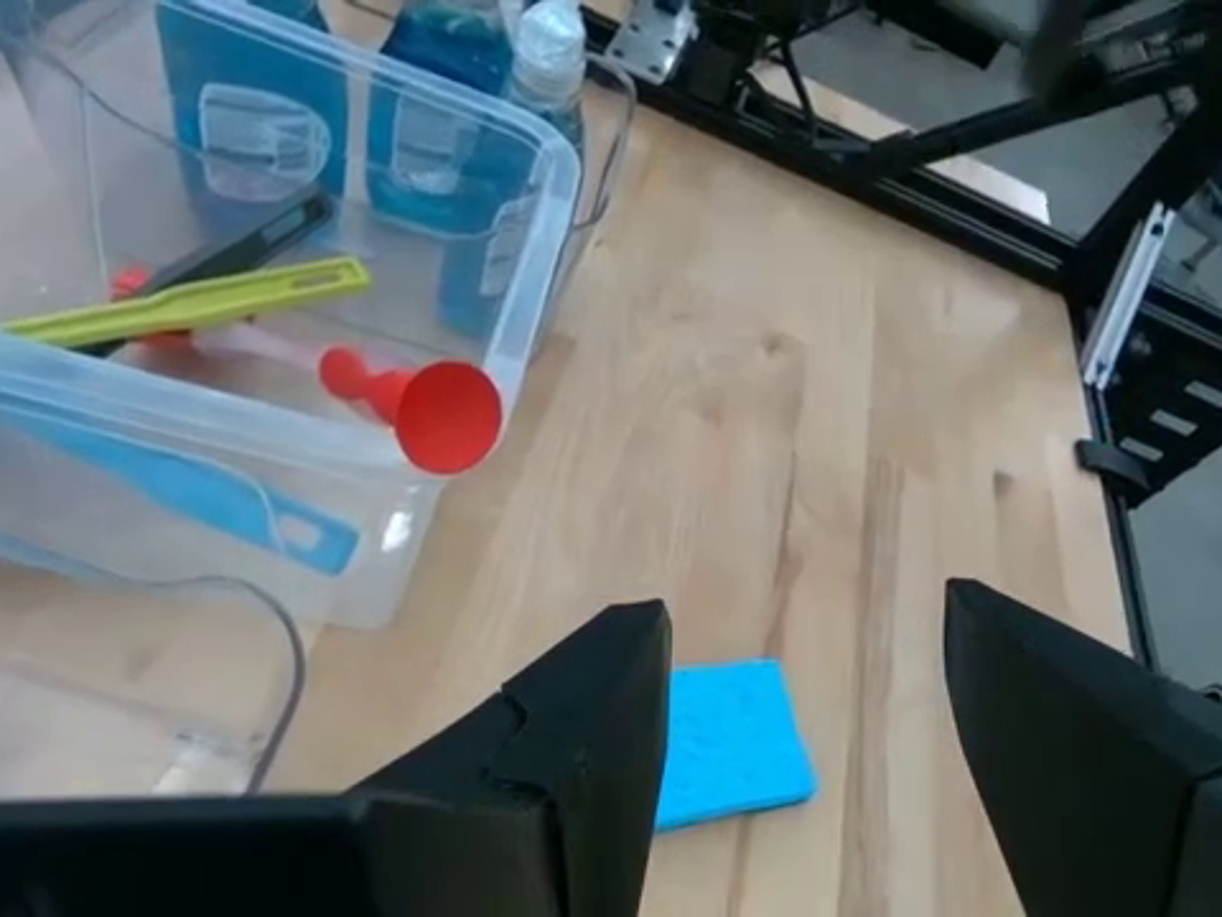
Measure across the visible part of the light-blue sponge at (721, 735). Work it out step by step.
Physical size ≈ 6.2 cm
Endpoints: (707, 666), (738, 813)
Apparent size = √((738 - 707)² + (813 - 666)²) = 150 px
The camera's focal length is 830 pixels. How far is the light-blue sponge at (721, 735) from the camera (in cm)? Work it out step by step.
Depth = focal length × physical size / apparent size = 830 × 6.2 / 150 = 34.3 cm
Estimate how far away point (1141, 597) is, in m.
0.52
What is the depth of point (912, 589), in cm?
45.7
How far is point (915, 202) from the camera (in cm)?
69.3
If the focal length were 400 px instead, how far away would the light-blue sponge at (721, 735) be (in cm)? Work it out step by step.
Depth = focal length × physical size / apparent size = 400 × 6.2 / 150 = 16.5 cm
